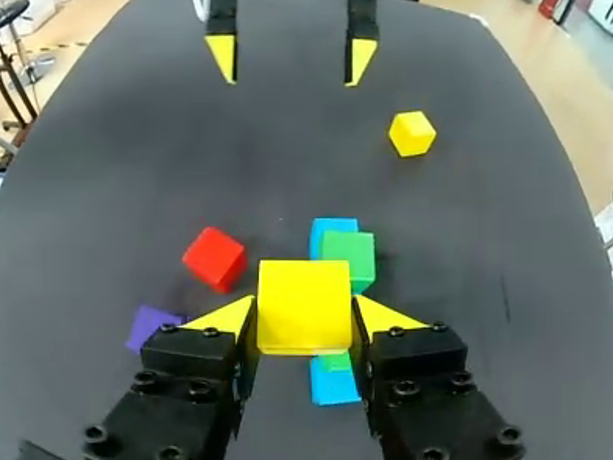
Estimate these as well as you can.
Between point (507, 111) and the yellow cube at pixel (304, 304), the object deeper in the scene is point (507, 111).
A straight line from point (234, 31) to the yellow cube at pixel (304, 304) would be 19.4 centimetres long.
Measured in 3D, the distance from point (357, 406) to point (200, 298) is 13.2 centimetres.
